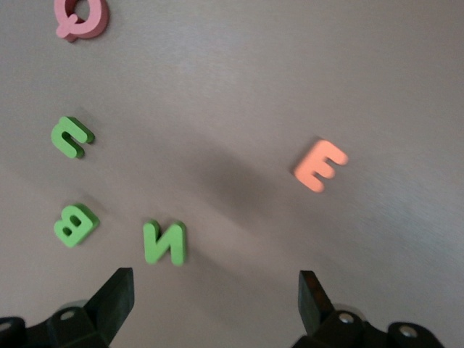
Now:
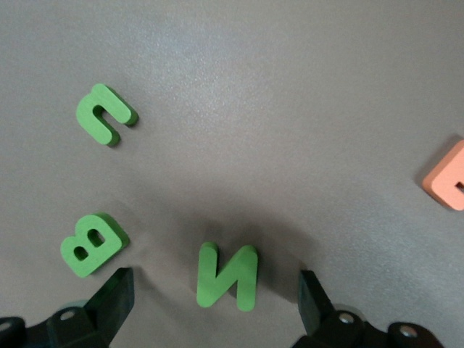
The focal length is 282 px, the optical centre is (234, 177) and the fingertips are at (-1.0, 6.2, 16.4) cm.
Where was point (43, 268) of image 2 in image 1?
[45, 242]
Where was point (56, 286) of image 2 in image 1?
[55, 253]
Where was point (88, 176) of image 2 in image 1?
[66, 179]
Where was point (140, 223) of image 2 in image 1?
[104, 209]
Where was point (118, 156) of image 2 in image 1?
[84, 164]
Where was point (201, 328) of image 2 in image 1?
[151, 277]
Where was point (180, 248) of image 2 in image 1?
[132, 223]
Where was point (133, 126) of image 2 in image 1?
[91, 143]
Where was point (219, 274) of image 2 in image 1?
[158, 242]
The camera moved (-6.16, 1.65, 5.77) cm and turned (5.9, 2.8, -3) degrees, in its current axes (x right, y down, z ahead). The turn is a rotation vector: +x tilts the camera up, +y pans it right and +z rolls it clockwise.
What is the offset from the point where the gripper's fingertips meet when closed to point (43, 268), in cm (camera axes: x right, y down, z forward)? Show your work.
Same point in image 1: (45, 242)
Lens distortion: small
Without the rotation = (45, 242) rotated by (-5.9, -2.8, 3) degrees = (14, 265)
Shift in x = 14 − 43 = -29 px
Pixels from centre = 14 − 234 = -220 px
Depth = (focal length × move right − pixels from centre × move ahead) / shift = (282 × (-6.16) − (-220) × 5.77) / (-29) = (-1737.12 − (-1269.4)) / (-29) = -467.72 / (-29) = 16.1 cm
Right of the camera = (x − centre x) × depth / focal length = (43 − 234) × 16.1 / 282 = -10.9 cm
Down from the camera = (y − centre y) × depth / focal length = (268 − 177) × 16.1 / 282 = 5.2 cm
From the fingertips = (right, down, depth) − fingertips = (-10.9, 5.2, 16.1) − (-1.0, 6.2, 16.4) = (-9.9, -1.0, -0.3) cm
Between the fingers? no
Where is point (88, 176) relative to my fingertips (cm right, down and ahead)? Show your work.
Same point in image 1: (66, 179)
Lens distortion: small
Without the rotation = (66, 179) rotated by (-5.9, -2.8, 3) degrees = (45, 199)
Shift in x = 45 − 88 = -43 px
Pixels from centre = 45 − 234 = -189 px
Depth = (focal length × move right − pixels from centre × move ahead) / shift = (282 × (-6.16) − (-189) × 5.77) / (-43) = (-1737.12 − (-1090.53)) / (-43) = -646.59 / (-43) = 15.0 cm
Right of the camera = (x − centre x) × depth / focal length = (88 − 234) × 15.0 / 282 = -7.8 cm
Down from the camera = (y − centre y) × depth / focal length = (176 − 177) × 15.0 / 282 = -0.1 cm
From the fingertips = (right, down, depth) − fingertips = (-7.8, -0.1, 15.0) − (-1.0, 6.2, 16.4) = (-6.8, -6.3, -1.4) cm
Between the fingers? no
